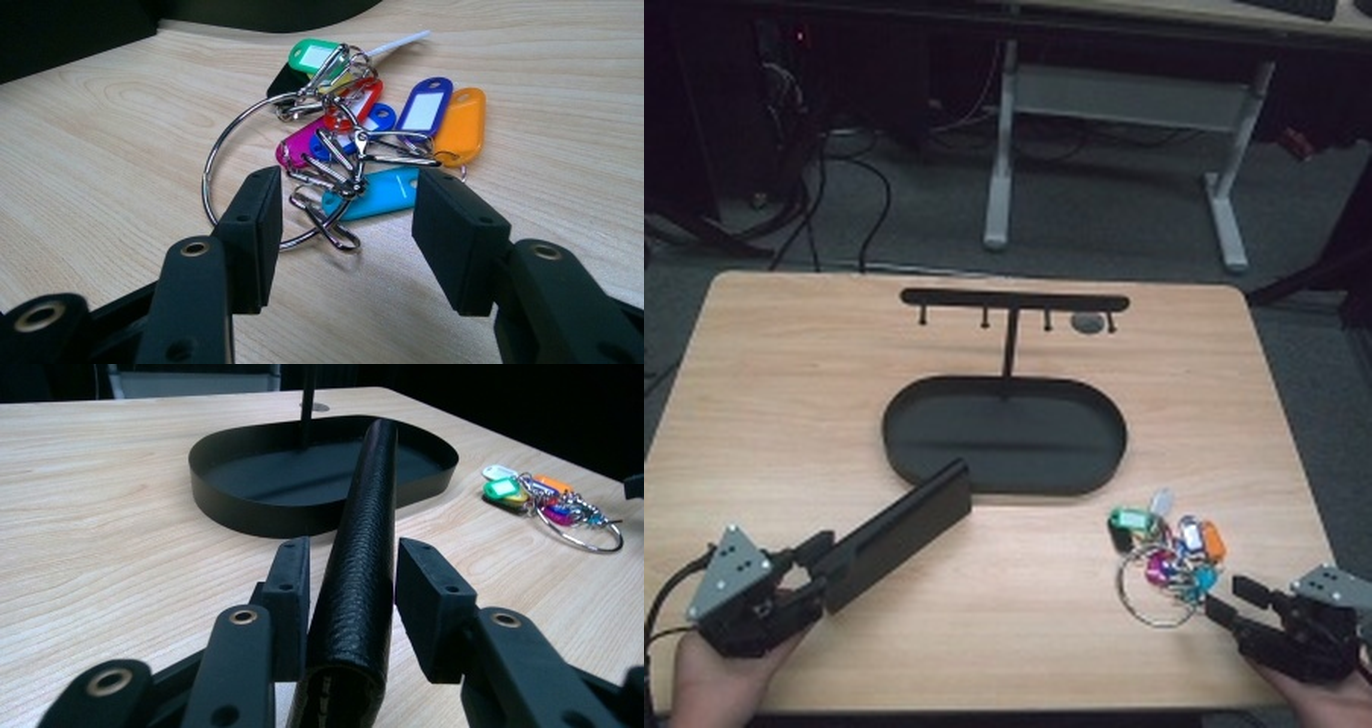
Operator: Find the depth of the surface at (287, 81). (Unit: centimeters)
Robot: About 20 cm
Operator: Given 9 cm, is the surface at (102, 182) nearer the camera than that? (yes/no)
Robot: No
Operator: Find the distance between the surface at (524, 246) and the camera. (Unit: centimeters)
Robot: About 7 cm
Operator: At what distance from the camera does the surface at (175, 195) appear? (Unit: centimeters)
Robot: About 18 cm
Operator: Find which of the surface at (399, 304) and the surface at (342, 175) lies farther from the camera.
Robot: The surface at (342, 175)
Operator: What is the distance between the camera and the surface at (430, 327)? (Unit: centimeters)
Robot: About 11 cm
